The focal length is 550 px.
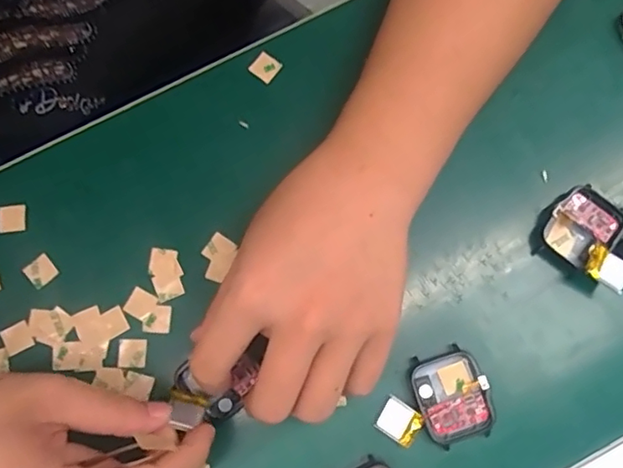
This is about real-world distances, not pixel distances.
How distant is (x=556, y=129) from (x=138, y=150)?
9.79 inches

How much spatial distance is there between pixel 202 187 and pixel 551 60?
225 mm

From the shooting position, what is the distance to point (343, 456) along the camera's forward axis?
29.7cm

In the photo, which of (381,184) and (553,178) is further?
(553,178)

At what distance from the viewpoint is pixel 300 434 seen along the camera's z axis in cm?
30.4

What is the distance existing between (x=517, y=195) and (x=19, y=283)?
0.960 feet

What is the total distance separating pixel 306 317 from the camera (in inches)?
9.18

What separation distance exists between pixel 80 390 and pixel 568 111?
0.305 m

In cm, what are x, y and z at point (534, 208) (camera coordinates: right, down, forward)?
(13.0, -1.5, 32.3)

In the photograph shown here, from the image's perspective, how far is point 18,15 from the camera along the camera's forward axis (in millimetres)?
302

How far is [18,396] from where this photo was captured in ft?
0.783

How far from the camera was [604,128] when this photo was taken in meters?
0.329

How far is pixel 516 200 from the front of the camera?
1.060 ft

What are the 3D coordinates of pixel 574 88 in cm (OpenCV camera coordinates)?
(15.8, -8.8, 33.4)

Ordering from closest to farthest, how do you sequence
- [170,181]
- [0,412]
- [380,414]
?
1. [0,412]
2. [380,414]
3. [170,181]

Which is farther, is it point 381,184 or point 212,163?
point 212,163

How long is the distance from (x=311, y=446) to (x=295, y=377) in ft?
0.261

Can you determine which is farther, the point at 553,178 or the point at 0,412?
the point at 553,178

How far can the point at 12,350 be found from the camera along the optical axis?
1.020 feet

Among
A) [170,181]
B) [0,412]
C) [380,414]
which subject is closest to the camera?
[0,412]

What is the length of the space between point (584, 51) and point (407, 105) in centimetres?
14.5

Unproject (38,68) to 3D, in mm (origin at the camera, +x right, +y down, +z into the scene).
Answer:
(-167, -101, 339)

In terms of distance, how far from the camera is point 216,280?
0.316 metres
